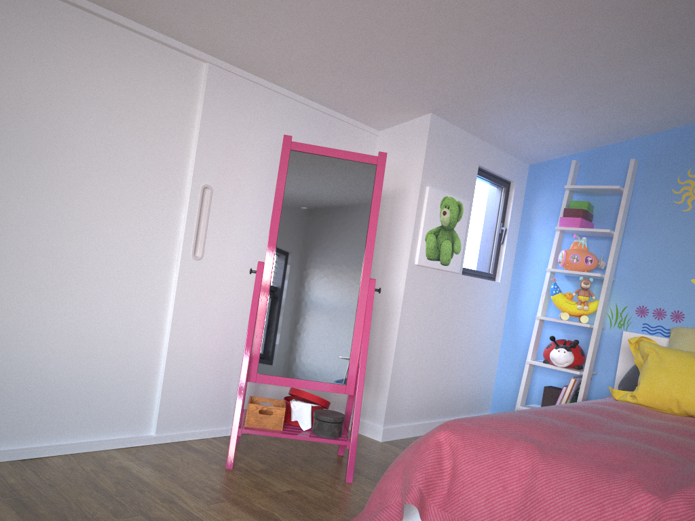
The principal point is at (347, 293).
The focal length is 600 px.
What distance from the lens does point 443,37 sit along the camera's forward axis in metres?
2.56

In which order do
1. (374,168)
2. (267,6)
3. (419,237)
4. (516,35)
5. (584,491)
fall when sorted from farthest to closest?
(419,237) → (374,168) → (516,35) → (267,6) → (584,491)

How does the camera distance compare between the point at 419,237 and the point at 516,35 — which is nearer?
the point at 516,35

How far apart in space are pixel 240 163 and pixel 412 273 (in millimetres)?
1134

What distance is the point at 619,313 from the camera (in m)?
3.72

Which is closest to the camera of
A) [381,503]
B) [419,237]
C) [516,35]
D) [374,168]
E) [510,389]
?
[381,503]

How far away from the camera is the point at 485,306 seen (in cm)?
401

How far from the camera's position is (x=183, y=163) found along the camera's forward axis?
2.67 metres

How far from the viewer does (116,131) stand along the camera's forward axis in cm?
244

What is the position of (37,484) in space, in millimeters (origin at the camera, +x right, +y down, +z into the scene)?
(-1085, 668, 2105)

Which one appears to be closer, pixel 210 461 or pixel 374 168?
pixel 210 461

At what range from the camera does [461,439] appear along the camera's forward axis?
2014 mm

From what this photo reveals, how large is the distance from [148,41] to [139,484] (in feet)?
5.82

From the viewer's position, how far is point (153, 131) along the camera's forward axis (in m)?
2.55

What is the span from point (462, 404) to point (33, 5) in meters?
3.15

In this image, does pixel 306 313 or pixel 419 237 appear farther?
pixel 419 237

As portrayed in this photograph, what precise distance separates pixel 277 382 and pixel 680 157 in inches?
107

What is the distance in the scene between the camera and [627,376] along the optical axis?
3318 mm

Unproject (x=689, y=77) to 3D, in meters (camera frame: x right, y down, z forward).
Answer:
(1.68, -1.06, 2.96)

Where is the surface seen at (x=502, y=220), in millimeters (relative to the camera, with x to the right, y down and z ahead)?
(1059, -501, 4102)

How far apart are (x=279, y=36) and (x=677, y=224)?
8.32 feet

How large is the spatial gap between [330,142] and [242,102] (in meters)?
0.61

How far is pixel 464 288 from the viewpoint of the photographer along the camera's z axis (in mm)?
3792
